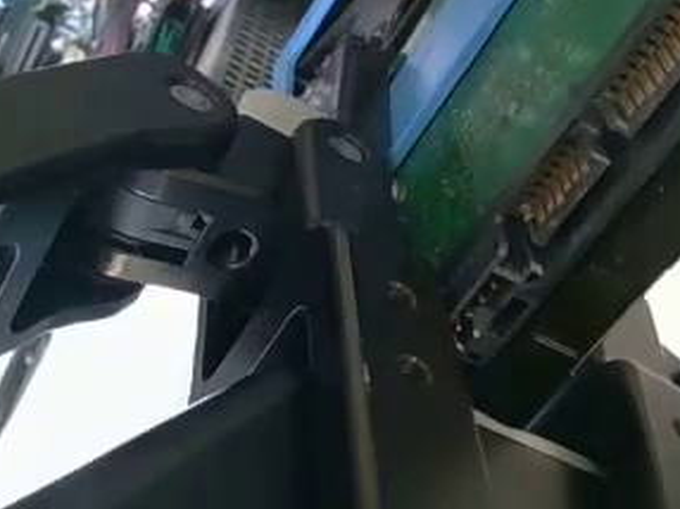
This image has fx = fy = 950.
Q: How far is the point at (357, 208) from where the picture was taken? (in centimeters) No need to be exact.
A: I'd estimate 10 cm.
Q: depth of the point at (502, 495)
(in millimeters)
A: It's about 89 mm away.
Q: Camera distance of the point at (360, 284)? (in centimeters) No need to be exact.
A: Its depth is about 9 cm.
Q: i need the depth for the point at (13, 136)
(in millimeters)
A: Looks like 89 mm.
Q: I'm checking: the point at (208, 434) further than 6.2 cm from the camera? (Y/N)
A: Y.
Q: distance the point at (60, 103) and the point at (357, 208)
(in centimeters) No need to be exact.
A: approx 3 cm
